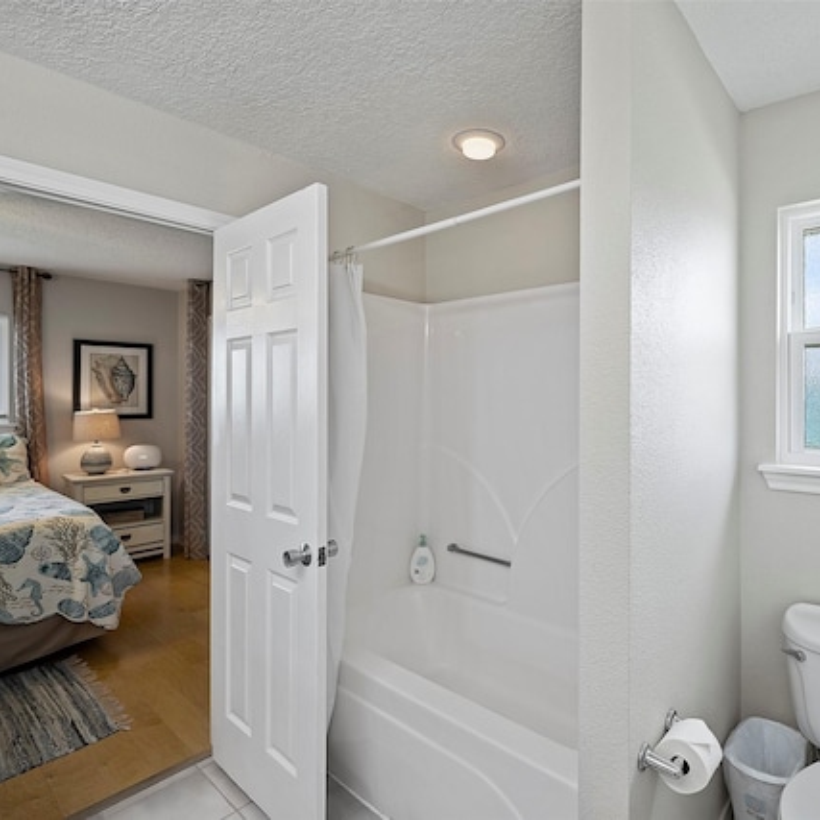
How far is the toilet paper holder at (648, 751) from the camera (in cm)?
128.7
